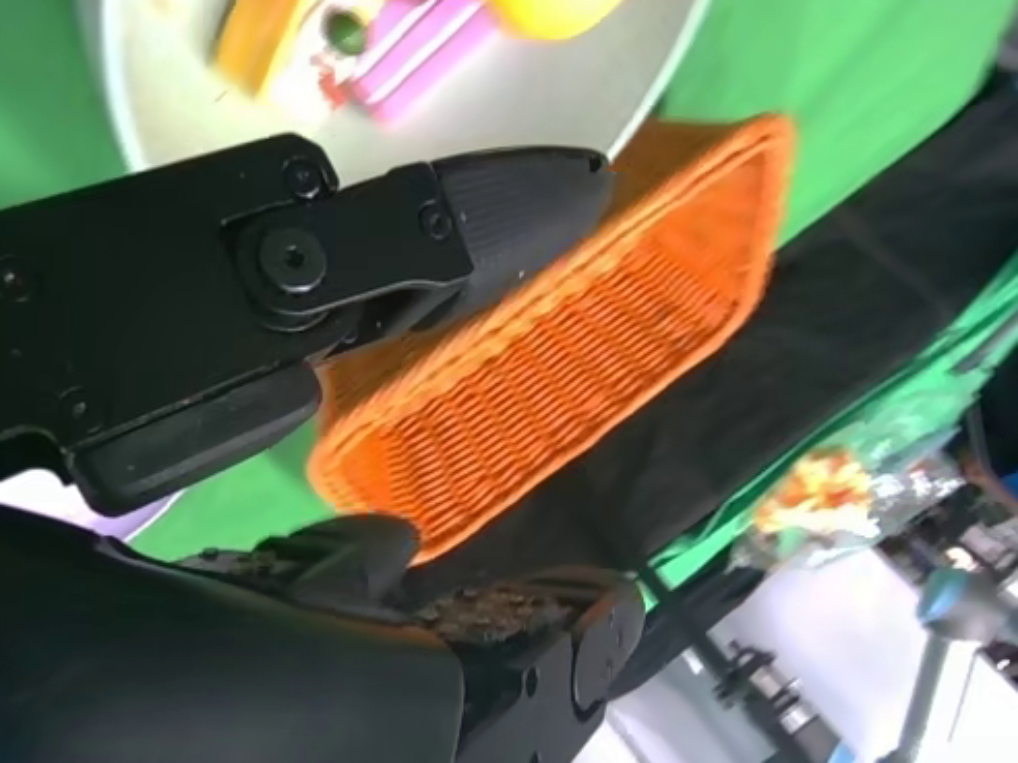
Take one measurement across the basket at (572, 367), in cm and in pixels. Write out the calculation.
Physical size ~ 29.2 cm
Edge pixels: (332, 501), (789, 169)
Apparent size = sqrt((789 - 332)**2 + (501 - 169)**2) = 565 px
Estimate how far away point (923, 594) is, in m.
1.425
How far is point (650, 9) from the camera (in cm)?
29.9
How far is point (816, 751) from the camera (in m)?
1.309
